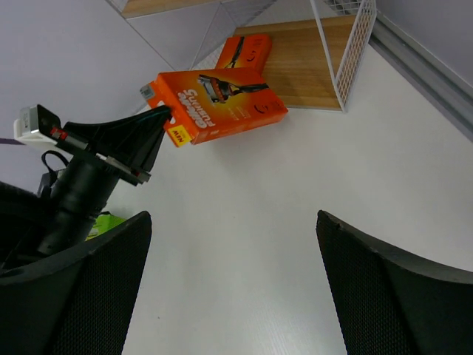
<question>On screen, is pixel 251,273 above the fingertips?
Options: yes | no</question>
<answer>no</answer>
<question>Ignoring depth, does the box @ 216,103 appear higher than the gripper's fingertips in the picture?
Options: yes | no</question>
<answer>yes</answer>
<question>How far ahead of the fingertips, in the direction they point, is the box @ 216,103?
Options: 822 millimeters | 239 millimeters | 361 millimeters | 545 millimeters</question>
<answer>239 millimeters</answer>
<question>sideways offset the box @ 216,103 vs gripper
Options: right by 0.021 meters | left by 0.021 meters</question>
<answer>left by 0.021 meters</answer>
